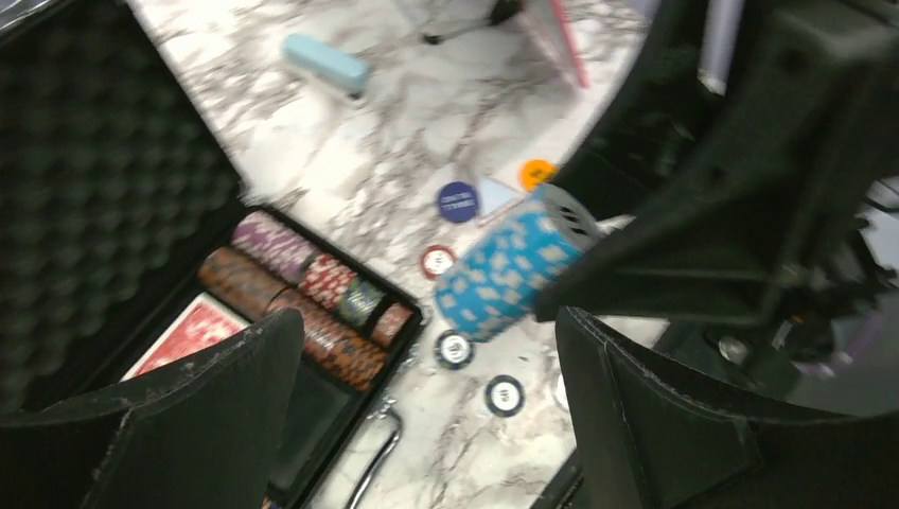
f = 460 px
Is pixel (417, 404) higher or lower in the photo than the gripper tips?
Pixel (417, 404) is lower in the photo.
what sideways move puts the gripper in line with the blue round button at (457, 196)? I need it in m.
Estimate: 0.014 m right.
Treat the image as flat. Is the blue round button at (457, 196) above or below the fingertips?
The blue round button at (457, 196) appears above the fingertips in the image.
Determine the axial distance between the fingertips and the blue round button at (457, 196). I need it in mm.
299 mm in the pointing direction.
